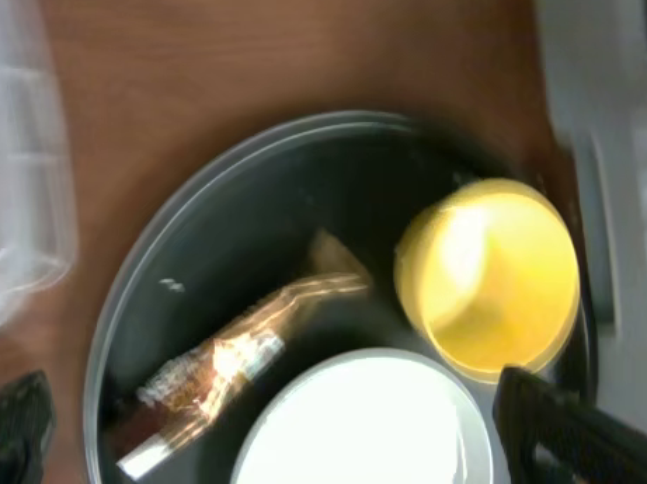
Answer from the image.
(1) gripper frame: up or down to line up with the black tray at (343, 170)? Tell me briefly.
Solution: It's down in the gripper's frame.
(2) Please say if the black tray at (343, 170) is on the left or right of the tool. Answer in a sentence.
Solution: Aligning the TCP with the black tray at (343, 170) requires a shift to the right.
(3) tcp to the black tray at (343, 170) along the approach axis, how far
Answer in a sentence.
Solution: The black tray at (343, 170) lies ahead of the gripper tips, along the gripper axis, by 219 millimetres.
